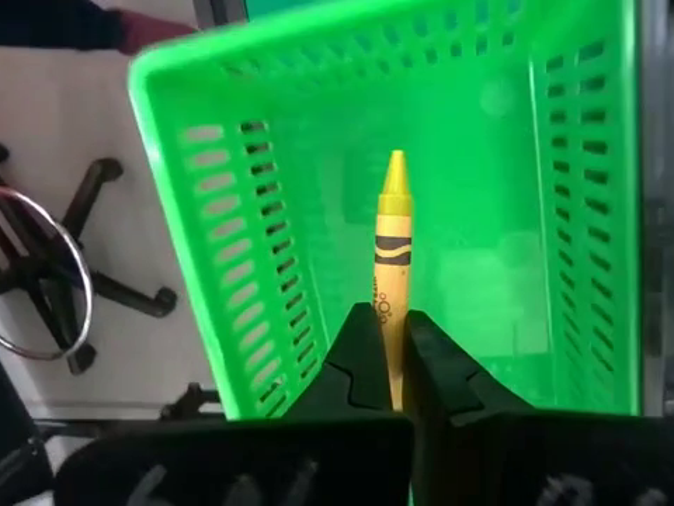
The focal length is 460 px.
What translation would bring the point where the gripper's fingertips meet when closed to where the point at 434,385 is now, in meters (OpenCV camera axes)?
(0.002, 0.001, -0.040)

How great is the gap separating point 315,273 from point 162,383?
1069 millimetres

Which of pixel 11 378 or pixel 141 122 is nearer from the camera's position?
pixel 141 122

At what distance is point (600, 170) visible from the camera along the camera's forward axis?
0.327 ft

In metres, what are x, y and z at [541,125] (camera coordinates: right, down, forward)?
(0.060, -0.037, 0.132)

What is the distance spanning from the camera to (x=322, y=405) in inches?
2.52

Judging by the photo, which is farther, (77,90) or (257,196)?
(77,90)

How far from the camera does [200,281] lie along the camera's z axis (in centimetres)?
12.1

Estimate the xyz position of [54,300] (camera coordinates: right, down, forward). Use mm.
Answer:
(-643, 107, 1049)

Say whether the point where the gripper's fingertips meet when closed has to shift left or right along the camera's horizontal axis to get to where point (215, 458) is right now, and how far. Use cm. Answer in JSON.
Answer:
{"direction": "left", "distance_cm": 2.3}

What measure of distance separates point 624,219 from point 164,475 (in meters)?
0.09

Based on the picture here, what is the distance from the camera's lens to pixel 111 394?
1.17 m

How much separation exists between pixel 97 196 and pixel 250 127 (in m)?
1.02

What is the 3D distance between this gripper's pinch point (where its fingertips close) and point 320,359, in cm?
6.9

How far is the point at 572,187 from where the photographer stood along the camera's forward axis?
0.12 meters

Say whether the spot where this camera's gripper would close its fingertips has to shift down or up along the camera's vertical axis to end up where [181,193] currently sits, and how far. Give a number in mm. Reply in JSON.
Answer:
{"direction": "up", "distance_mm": 34}

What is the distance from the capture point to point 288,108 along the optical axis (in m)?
0.15

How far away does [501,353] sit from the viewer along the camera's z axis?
0.16 metres

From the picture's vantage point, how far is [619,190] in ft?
0.30

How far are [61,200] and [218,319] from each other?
1.12m

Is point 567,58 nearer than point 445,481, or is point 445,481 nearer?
point 445,481

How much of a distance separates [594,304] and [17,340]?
55.10 inches

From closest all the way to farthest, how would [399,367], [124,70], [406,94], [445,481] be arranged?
[445,481] → [399,367] → [406,94] → [124,70]

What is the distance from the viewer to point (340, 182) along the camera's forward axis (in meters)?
0.16

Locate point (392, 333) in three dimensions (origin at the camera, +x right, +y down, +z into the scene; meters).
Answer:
(0.011, 0.017, 0.094)

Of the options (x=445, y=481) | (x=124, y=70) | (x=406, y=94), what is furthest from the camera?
(x=124, y=70)
